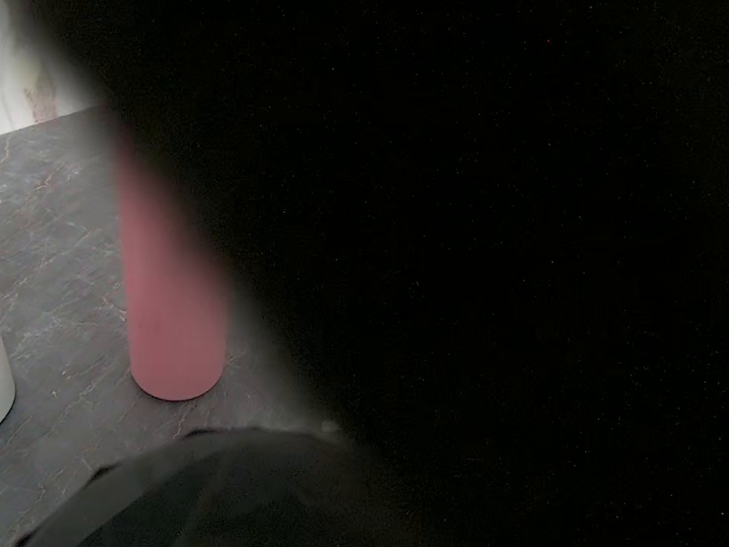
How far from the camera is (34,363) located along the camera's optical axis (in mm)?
313

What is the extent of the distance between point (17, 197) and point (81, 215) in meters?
0.068

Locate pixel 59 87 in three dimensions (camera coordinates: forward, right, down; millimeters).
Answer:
(567, -367, -212)

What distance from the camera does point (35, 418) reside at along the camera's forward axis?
286 mm

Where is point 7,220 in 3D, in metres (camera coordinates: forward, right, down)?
(0.405, -0.314, -0.044)

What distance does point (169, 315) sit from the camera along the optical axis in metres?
0.279

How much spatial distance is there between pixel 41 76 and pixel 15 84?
0.033 meters

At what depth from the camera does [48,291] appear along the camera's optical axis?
1.182ft

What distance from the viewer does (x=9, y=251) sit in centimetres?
37.8

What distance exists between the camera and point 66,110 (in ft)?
1.911

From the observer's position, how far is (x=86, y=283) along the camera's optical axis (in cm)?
37.5

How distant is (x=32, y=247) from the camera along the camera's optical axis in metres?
0.389

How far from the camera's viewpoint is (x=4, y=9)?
0.479 m

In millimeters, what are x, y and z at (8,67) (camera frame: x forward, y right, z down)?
(510, -396, -216)
